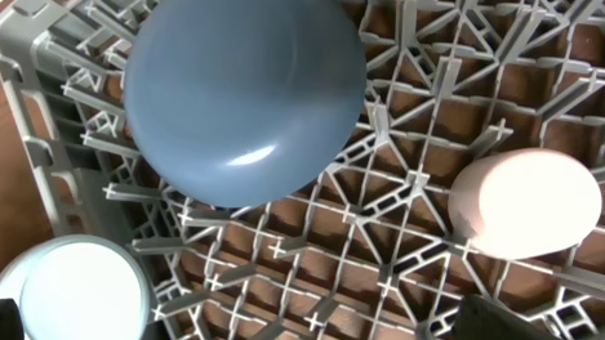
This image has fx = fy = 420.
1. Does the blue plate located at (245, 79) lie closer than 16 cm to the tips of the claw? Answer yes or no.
No.
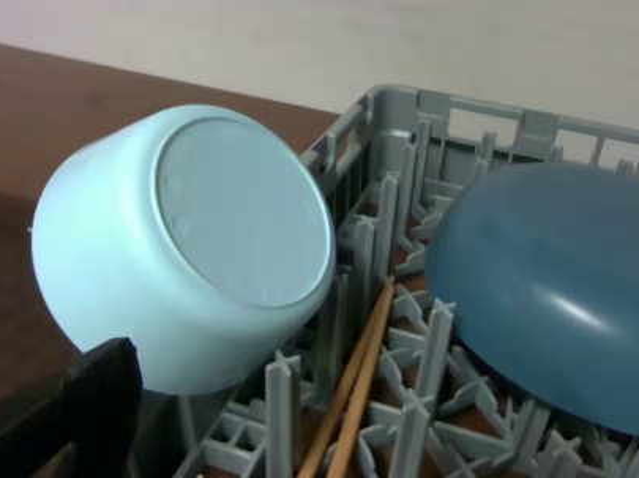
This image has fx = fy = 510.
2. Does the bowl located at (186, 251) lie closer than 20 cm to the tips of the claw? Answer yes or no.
Yes.
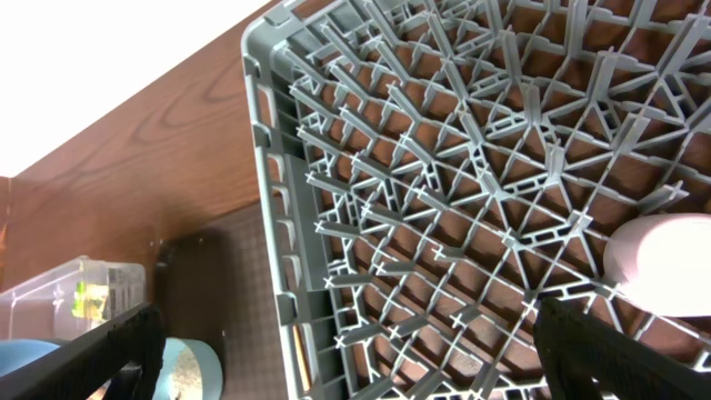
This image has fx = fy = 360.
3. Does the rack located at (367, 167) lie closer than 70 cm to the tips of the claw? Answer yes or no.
Yes.
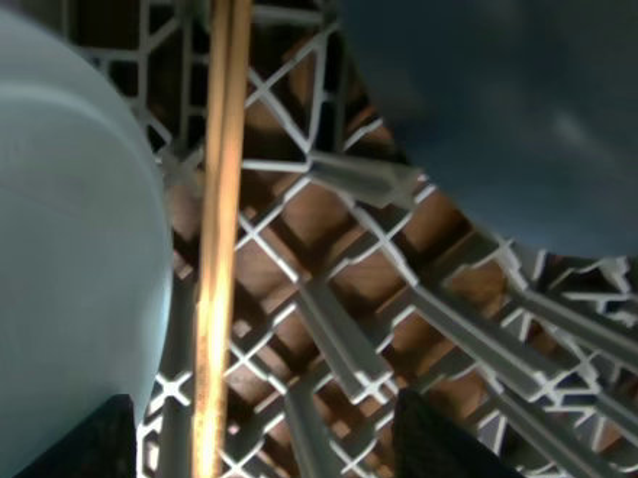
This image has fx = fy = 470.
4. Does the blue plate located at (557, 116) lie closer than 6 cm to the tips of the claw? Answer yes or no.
No.
